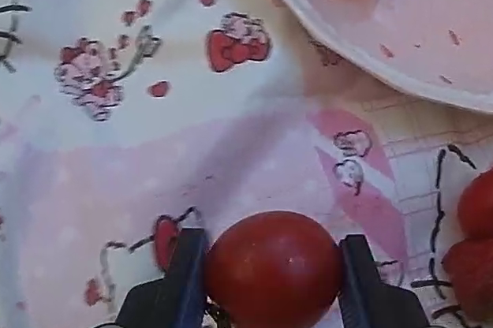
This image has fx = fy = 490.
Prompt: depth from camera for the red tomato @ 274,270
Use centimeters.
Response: 10.5 centimeters

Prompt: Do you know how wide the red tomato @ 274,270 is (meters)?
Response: 0.030 meters

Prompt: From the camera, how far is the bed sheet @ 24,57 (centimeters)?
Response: 19.6 centimeters

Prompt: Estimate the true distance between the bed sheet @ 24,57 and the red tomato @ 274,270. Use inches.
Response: 6.2 inches

